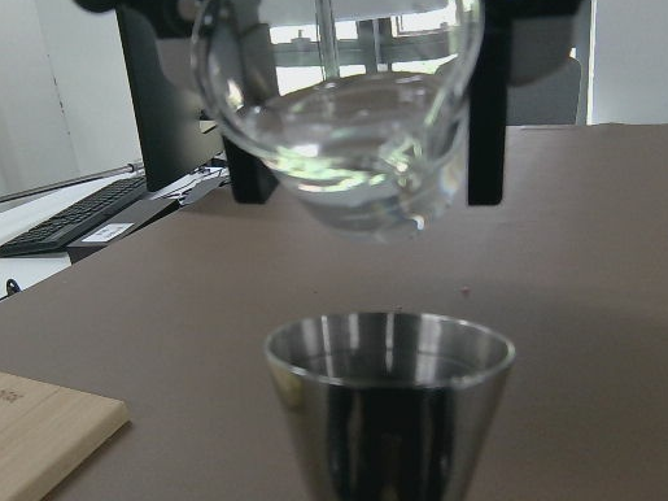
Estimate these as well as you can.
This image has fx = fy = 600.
Of the surface at x=505, y=72 and the surface at x=51, y=136, the one in front from the camera's view is the surface at x=505, y=72.
The distance between the lens and the surface at x=287, y=175 is 0.11 meters.
Comparing the surface at x=384, y=169 and the surface at x=344, y=305, the smaller distance from the camera belongs to the surface at x=384, y=169.
The direct distance between the surface at x=335, y=153 and the surface at x=287, y=175 works out to 0.01 meters.
The depth of the steel jigger at x=391, y=419 is 0.10 meters.
The camera sees the surface at x=335, y=153 at a depth of 0.10 meters.
